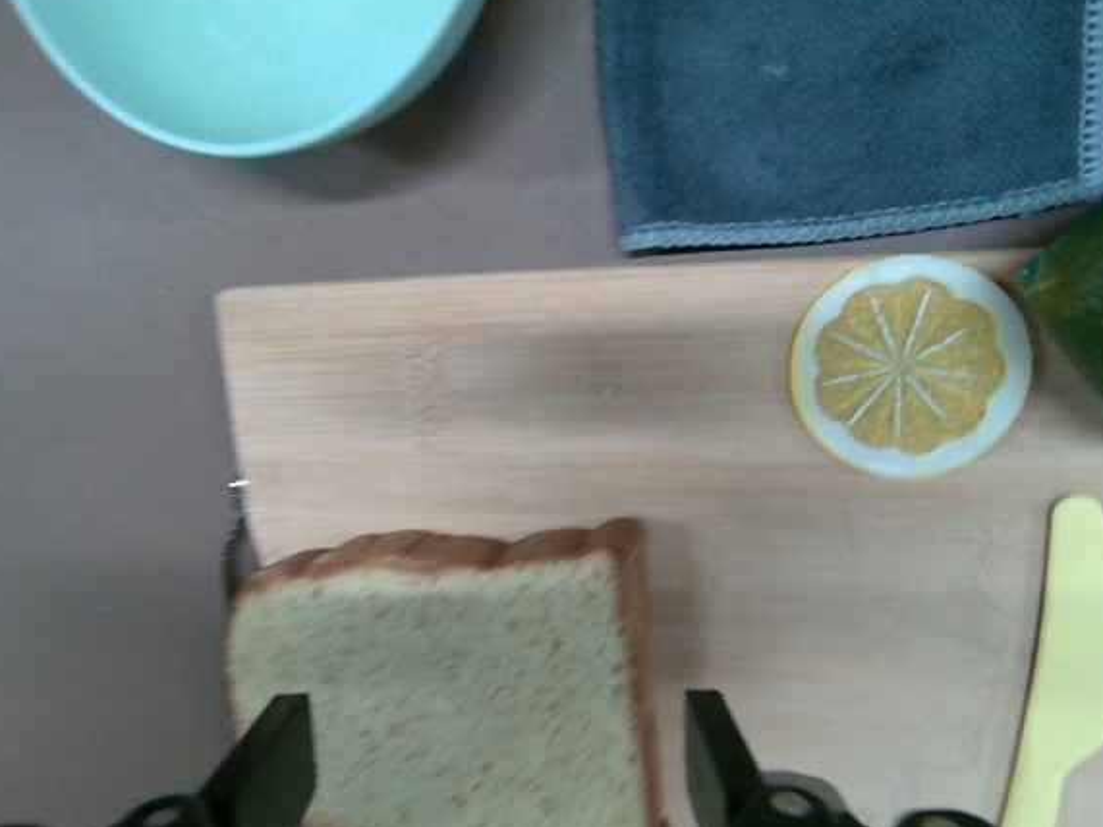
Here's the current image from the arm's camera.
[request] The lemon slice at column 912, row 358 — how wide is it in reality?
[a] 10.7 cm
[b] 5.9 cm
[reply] b
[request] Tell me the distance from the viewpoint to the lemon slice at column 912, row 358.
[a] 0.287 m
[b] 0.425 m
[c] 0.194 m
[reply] c
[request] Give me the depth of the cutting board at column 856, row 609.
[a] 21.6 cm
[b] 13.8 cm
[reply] a
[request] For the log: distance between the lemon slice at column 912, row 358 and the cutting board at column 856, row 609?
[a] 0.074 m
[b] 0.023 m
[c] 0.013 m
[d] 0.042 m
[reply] a
